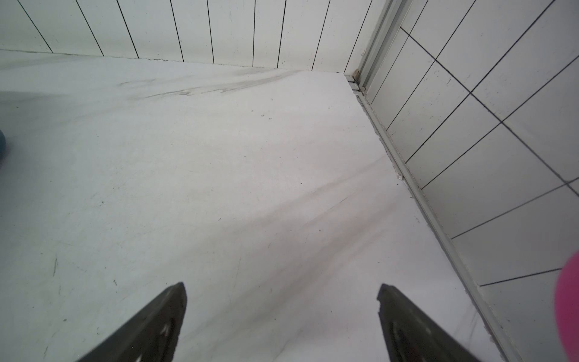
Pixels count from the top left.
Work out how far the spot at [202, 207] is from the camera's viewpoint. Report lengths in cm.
22.0 centimeters
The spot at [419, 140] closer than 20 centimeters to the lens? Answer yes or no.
No
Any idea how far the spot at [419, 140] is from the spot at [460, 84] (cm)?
9.0 centimeters
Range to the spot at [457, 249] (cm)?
28.9 centimeters
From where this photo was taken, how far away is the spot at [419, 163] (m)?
0.349 meters
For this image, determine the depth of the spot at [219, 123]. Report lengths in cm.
29.7 centimeters
